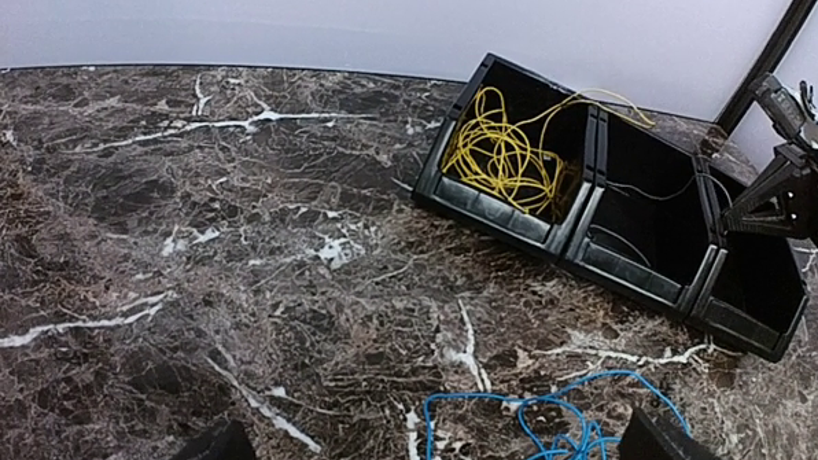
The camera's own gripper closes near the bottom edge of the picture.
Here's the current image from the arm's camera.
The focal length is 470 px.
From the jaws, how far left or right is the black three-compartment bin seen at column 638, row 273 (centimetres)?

right by 16.0

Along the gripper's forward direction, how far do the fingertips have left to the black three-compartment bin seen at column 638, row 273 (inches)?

8.8

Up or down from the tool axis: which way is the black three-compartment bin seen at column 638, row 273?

down

